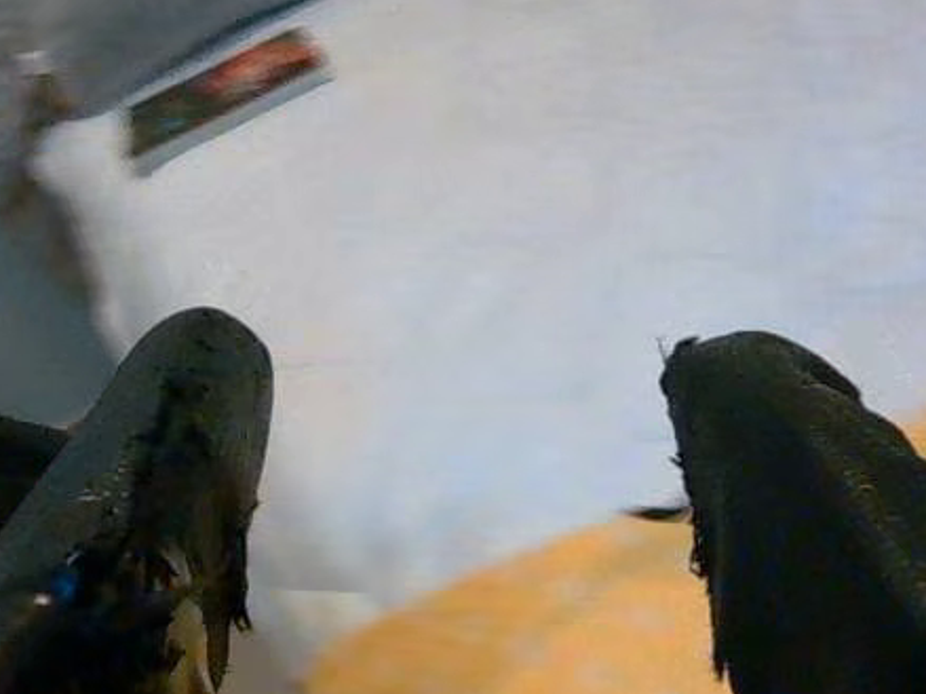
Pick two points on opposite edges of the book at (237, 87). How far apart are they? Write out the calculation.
Real size ~ 20.4 cm
Opposite edges: (129, 144), (316, 46)
Size in pixels = sqrt((316 - 129)**2 + (144 - 46)**2) = 211 px
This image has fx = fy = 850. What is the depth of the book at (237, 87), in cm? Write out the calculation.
Distance = focal length * real size / size in pixels = 850 * 20.4 / 211 = 82.2 cm
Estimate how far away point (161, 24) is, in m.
0.92
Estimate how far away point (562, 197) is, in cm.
50.9
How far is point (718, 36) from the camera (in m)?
0.59
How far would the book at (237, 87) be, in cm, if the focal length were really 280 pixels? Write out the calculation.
Distance = focal length * real size / size in pixels = 280 * 20.4 / 211 = 27.1 cm
